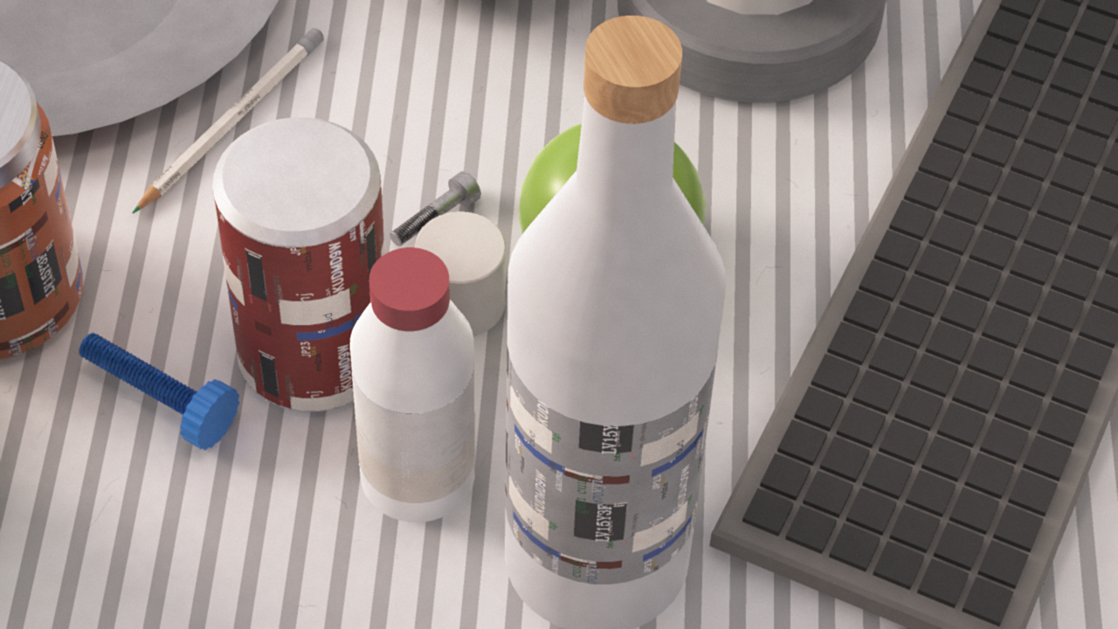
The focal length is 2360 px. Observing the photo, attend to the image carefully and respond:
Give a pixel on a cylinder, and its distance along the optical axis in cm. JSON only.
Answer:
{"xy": [470, 265], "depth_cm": 100.6}

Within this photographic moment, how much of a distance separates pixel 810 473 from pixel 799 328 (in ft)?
0.281

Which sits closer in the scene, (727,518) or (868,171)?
(727,518)

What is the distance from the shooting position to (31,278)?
983 mm

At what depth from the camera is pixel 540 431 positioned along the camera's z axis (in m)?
0.846

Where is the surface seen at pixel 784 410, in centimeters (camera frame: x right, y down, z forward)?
(9.5, 4.0, 99.7)

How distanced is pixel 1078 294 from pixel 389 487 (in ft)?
1.037

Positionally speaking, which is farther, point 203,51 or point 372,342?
point 203,51

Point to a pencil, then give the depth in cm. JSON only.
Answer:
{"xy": [231, 117], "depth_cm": 109.5}

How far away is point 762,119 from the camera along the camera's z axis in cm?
111.3

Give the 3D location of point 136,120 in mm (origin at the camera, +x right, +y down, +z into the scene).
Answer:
(-198, -90, 1103)

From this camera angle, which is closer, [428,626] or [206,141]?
[428,626]

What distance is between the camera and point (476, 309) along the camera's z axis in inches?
40.06

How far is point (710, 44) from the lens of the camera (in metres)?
1.094

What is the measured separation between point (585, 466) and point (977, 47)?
15.01 inches

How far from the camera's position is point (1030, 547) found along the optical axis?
95.6 cm

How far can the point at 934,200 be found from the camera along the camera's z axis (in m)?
1.064

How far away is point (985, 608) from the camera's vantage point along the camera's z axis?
3.080 ft

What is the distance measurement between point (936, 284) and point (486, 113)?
0.229 metres
